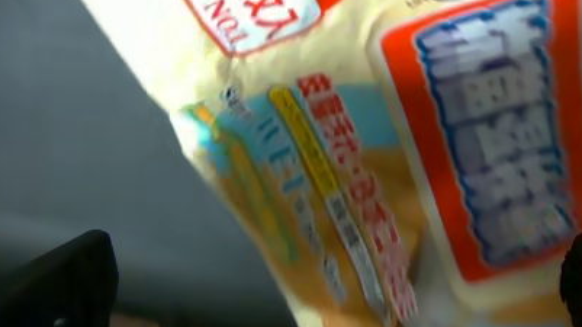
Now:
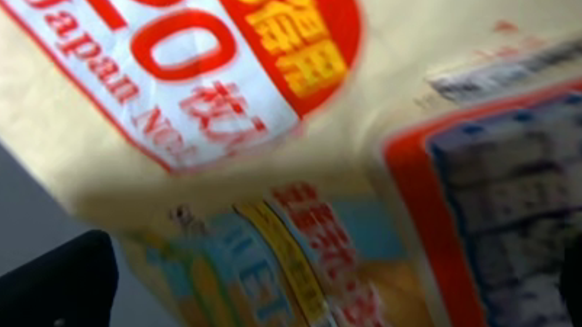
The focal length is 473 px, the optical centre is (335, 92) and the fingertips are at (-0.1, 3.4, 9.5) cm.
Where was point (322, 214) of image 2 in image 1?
[334, 105]
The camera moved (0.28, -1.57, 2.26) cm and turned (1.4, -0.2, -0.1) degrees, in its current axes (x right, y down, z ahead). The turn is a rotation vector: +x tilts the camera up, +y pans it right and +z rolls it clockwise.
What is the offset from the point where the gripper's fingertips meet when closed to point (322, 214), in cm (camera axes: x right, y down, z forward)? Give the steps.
Same point in image 1: (334, 105)
Lens distortion: small
Without the rotation = (334, 105) rotated by (-1.4, 0.2, 0.1) degrees = (336, 117)
Parallax in y = 117 - 214 = -97 px
Pixels from centre = 117 - 92 = 25 px
Depth = (focal length * move down - pixels from centre * move ahead) / parallax = (473 * (-1.57) - 25 * 2.26) / (-97) = (-742.61 - 56.5) / (-97) = -799.11 / (-97) = 8.2 cm
Right of the camera = (x - centre x) * depth / focal length = (322 - 335) * 8.2 / 473 = -0.2 cm
Down from the camera = (y - centre y) * depth / focal length = (214 - 92) * 8.2 / 473 = 2.1 cm
From the fingertips = (right, down, depth) - fingertips = (-0.2, 2.1, 8.2) - (-0.1, 3.4, 9.5) = (-0.1, -1.3, -1.3) cm
Would closing now pinch that exact spot? maybe
